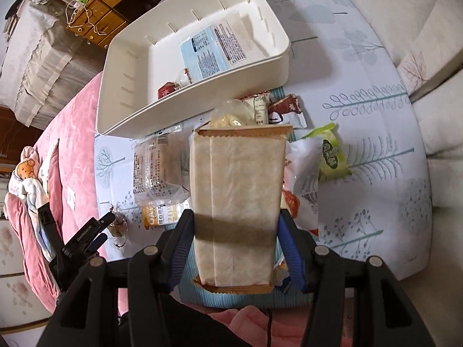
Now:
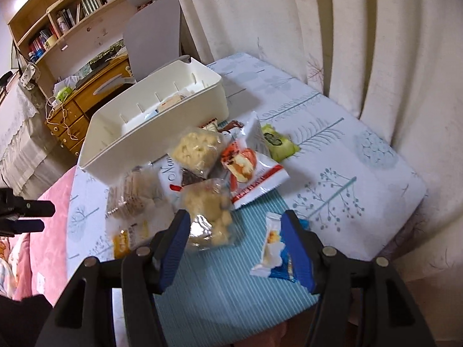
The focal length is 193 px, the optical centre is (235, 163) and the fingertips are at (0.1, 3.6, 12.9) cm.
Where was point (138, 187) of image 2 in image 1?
[165, 167]
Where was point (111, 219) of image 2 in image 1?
[139, 193]
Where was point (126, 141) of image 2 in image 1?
[152, 111]
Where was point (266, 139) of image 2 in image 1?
[323, 151]
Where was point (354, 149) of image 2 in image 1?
[401, 196]
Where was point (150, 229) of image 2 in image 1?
[179, 210]
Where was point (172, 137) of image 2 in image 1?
[209, 102]
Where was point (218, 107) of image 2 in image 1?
[275, 75]
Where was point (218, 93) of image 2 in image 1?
[281, 63]
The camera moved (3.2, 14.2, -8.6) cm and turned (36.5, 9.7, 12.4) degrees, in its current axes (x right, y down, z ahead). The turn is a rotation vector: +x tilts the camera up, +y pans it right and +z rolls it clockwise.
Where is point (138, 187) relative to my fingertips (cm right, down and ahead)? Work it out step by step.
In image 1: (165, 167)
Lens distortion: large, but it has little effect on this depth
Without the rotation = (165, 167) rotated by (-36.5, -9.7, -12.4) degrees = (115, 349)
Disparity in y = 349 - 187 = 162 px
Pixels from centre = 349 - 163 = 186 px
Depth = (focal length · move down - pixels from centre · move ahead) / disparity = (193 · 14.2 - 186 · (-8.6)) / 162 = (2740.6 - (-1599.6)) / 162 = 4340.2 / 162 = 26.8 cm
Right of the camera ≈ -15.0 cm
Down from the camera ≈ 3.8 cm
From the fingertips = (right, down, depth) - fingertips = (-15.0, 3.8, 26.8) - (0.1, 3.6, 12.9) = (-15.1, 0.2, 13.9) cm
If I closed now, would that point be between the fingertips? no
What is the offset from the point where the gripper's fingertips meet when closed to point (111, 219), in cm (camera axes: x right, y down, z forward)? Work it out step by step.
In image 1: (139, 193)
Lens distortion: large, but it has little effect on this depth
Without the rotation = (139, 193) rotated by (-36.5, -9.7, -12.4) degrees = (62, 424)
Disparity in y = 424 - 219 = 205 px
Pixels from centre = 424 - 163 = 261 px
Depth = (focal length · move down - pixels from centre · move ahead) / disparity = (193 · 14.2 - 261 · (-8.6)) / 205 = (2740.6 - (-2244.6)) / 205 = 4985.2 / 205 = 24.3 cm
Right of the camera ≈ -19.1 cm
Down from the camera ≈ 8.7 cm
From the fingertips = (right, down, depth) - fingertips = (-19.1, 8.7, 24.3) - (0.1, 3.6, 12.9) = (-19.2, 5.1, 11.4) cm
If I closed now, would that point be between the fingertips? no
